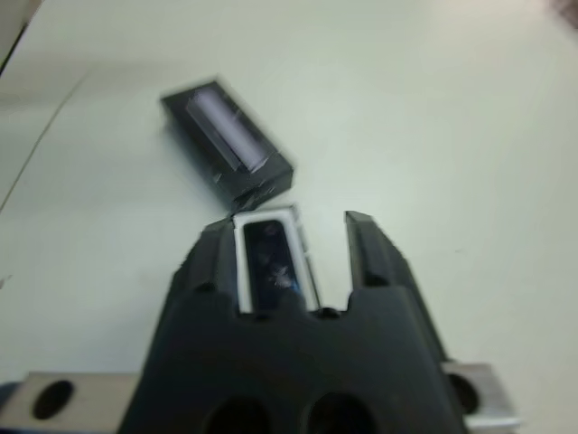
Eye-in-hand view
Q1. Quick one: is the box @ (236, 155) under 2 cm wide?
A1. no

